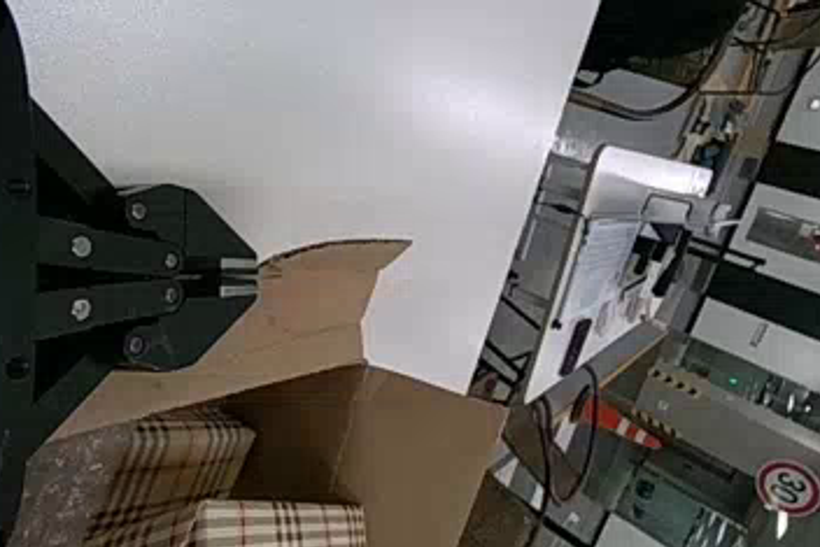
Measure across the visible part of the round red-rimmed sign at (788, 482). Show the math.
Real size ≈ 42.5 cm
Edge pixels: (788, 462), (788, 513)
Size in the image = 513 − 462 = 51 px
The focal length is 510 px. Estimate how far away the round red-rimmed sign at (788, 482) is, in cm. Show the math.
Distance = focal length × real size ÷ size in the image = 510 × 42.5 ÷ 51 = 425.0 cm
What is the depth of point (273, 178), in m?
0.282
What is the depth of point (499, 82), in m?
0.411
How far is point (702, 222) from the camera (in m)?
1.303
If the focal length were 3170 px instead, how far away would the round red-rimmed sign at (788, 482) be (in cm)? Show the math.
Distance = focal length × real size ÷ size in the image = 3170 × 42.5 ÷ 51 = 2641.7 cm
